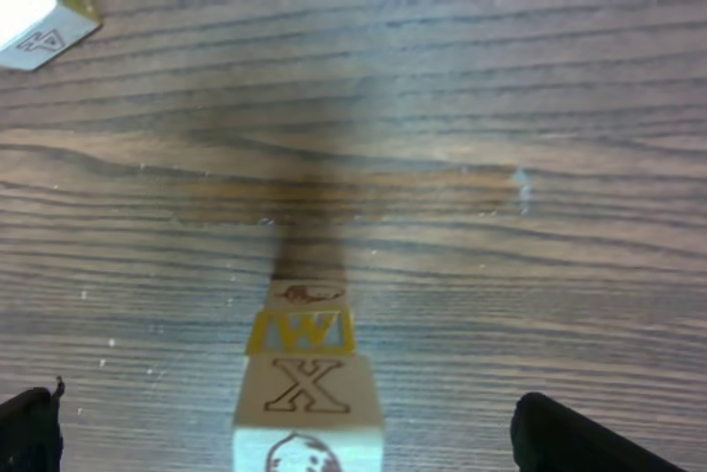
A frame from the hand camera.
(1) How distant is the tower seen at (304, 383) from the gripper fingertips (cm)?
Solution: 0.9 centimeters.
